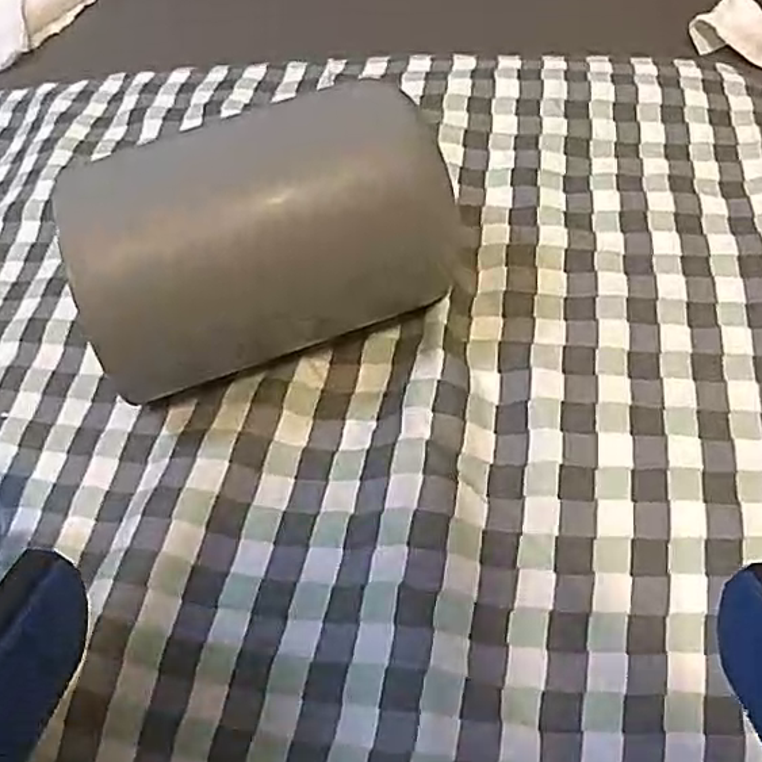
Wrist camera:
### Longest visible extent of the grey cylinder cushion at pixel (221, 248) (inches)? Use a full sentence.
The maximum extent of the grey cylinder cushion at pixel (221, 248) is roughly 3.9 in.

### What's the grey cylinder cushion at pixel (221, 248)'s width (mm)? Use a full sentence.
From the image, the width of the grey cylinder cushion at pixel (221, 248) is estimated at 65 mm.

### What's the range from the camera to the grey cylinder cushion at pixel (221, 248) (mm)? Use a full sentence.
In this image, the depth of the grey cylinder cushion at pixel (221, 248) is roughly 204 mm.

